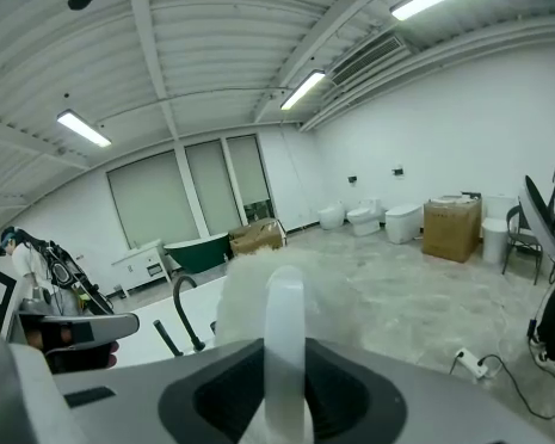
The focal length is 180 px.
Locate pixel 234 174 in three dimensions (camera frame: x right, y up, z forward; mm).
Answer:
(-983, 1095, 4110)

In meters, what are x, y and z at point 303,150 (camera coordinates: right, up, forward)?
(0.667, 1.865, 4.609)

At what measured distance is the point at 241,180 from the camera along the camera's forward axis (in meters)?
4.262

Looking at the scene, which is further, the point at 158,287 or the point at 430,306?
the point at 158,287

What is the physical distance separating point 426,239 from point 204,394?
263.9 centimetres

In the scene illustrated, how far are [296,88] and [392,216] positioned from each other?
8.149ft

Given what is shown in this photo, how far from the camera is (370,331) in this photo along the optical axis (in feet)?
3.516

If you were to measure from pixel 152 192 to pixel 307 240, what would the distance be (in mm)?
3482

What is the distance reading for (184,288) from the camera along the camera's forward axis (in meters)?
2.728

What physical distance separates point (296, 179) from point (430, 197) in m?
3.006

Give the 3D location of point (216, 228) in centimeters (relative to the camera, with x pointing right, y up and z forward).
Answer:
(-141.1, -13.2, 408.4)

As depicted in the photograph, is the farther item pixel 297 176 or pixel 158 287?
pixel 297 176

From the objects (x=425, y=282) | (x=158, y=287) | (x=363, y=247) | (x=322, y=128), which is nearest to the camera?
(x=425, y=282)

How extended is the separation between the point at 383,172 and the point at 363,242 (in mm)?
1471

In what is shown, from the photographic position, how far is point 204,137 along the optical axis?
381.1cm

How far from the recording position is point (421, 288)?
132.5 centimetres

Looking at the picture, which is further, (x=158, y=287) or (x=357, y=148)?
(x=357, y=148)

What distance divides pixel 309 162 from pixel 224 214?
99.26 inches

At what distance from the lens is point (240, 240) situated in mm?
2964

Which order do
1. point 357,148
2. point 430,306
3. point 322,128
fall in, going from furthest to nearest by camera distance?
point 322,128 > point 357,148 > point 430,306

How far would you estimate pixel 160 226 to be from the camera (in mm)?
3597

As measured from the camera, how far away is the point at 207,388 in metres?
0.057

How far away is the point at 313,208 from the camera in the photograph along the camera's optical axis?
4.734 m
